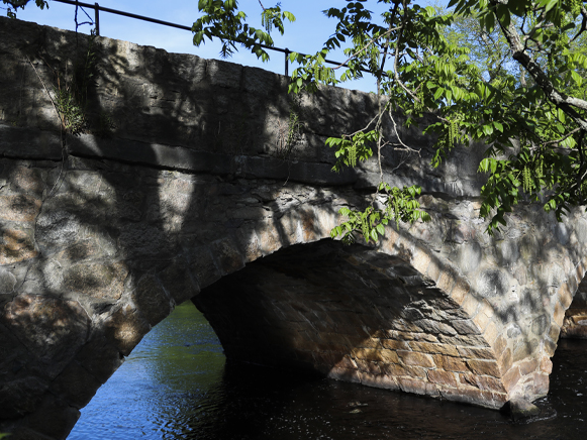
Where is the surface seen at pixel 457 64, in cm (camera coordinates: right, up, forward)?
(97, 93, 350)

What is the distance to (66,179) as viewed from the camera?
10.4 feet

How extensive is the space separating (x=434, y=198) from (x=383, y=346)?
2.10 meters

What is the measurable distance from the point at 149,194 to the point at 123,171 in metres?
0.18

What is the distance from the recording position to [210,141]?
11.9ft

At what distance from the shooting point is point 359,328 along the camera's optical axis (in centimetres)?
625

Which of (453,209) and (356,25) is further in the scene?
(453,209)

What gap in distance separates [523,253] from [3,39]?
4434mm

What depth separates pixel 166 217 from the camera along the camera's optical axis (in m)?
3.44

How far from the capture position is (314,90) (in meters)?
3.59

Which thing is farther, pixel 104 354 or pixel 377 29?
pixel 377 29

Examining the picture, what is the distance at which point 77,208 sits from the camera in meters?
3.20

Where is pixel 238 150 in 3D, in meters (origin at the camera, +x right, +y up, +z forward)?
(-0.33, 0.42, 3.70)

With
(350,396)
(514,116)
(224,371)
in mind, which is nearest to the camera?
(514,116)

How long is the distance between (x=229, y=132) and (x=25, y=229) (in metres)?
1.27

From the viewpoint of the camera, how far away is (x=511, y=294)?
5.29 m

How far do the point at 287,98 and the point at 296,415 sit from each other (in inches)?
129

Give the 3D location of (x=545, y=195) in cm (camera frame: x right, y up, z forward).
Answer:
(243, 24, 562)

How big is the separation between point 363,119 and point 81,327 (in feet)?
7.85

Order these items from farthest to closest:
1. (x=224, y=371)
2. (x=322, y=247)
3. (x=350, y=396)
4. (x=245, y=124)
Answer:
1. (x=224, y=371)
2. (x=350, y=396)
3. (x=322, y=247)
4. (x=245, y=124)

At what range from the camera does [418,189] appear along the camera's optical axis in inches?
149

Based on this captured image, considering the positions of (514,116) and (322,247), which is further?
(322,247)

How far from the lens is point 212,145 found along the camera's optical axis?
3621 millimetres
